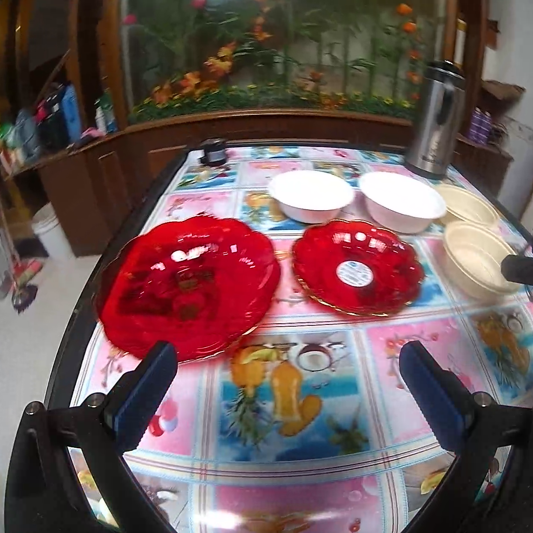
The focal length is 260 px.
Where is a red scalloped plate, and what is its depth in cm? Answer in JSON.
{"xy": [355, 267], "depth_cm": 33.1}
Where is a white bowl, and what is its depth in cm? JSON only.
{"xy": [400, 203], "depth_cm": 44.3}
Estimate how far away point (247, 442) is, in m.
0.177
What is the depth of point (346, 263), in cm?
33.6
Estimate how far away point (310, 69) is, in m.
1.086
